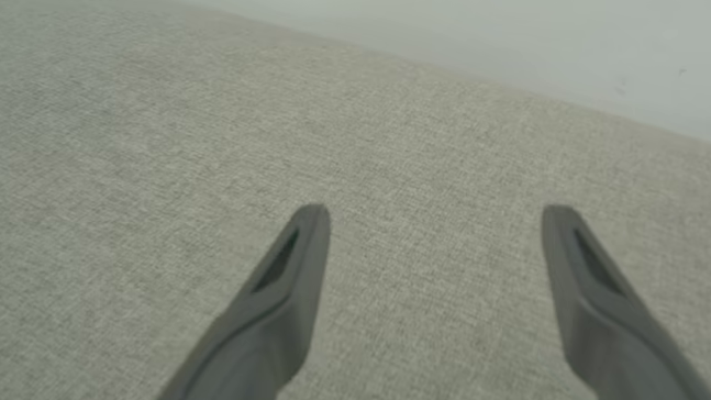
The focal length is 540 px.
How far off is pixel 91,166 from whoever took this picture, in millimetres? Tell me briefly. The range from the camera to pixel 91,166 is 229 mm.
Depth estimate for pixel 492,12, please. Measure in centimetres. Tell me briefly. The camera is separated from pixel 492,12 by 43.3 cm.
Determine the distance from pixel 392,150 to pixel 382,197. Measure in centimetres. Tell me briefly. Straight-line distance, pixel 392,150 to pixel 382,197: 3.3 cm.
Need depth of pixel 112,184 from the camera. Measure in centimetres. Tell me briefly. The distance from the camera to pixel 112,184 is 22.0 cm.
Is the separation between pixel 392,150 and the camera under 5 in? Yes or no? no
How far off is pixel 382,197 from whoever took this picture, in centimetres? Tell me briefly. Relative to the camera, pixel 382,197 sits at a depth of 21.3 cm.
